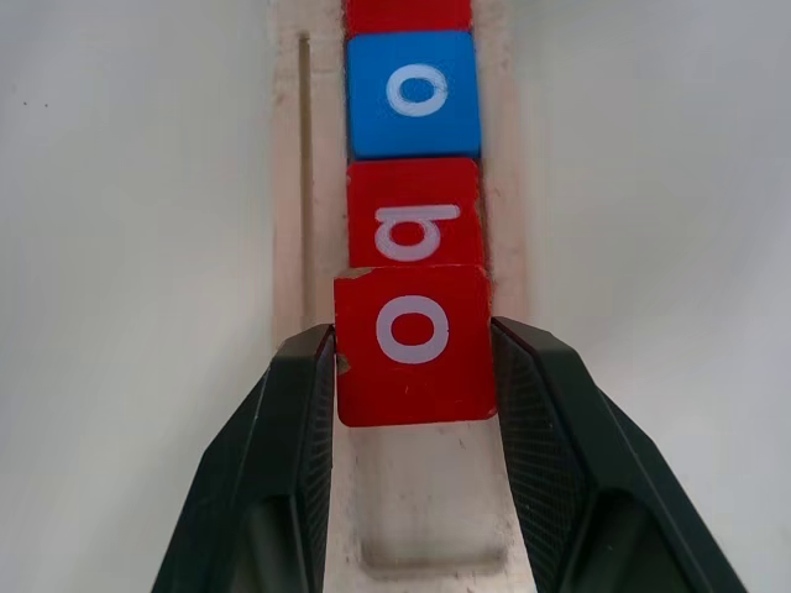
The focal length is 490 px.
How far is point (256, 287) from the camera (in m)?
0.125
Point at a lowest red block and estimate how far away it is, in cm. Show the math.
Pixel: (410, 324)
Endpoints: (409, 267), (418, 423)
Size in pixels = sqrt((418 - 409)**2 + (423 - 267)**2) = 156 px
True size ~ 3.1 cm
Distance from the camera = focal length * true size / size in pixels = 490 * 3.1 / 156 = 9.7 cm
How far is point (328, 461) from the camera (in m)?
0.081
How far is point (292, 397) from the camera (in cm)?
6.9
